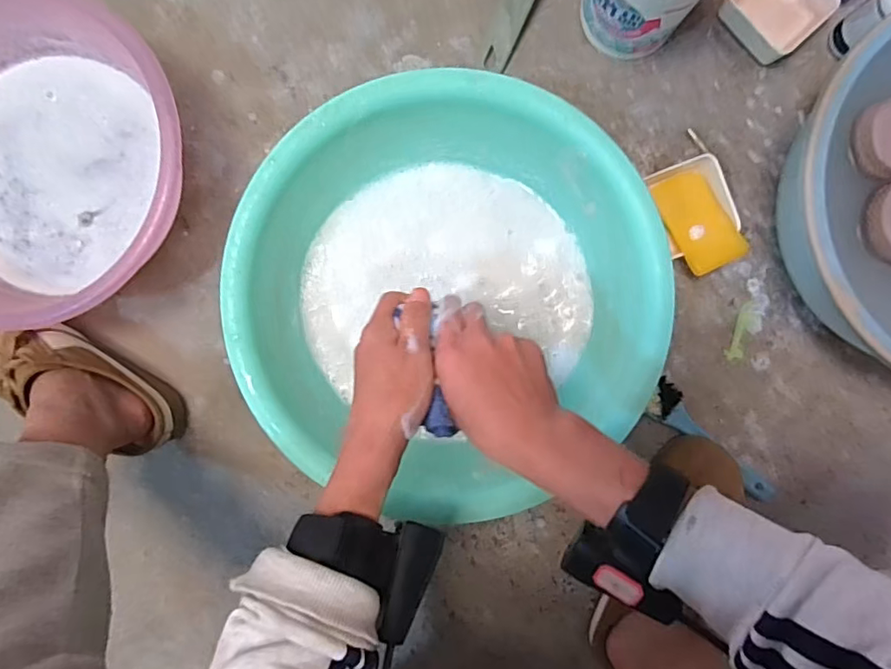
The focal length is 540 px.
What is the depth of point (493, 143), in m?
0.441
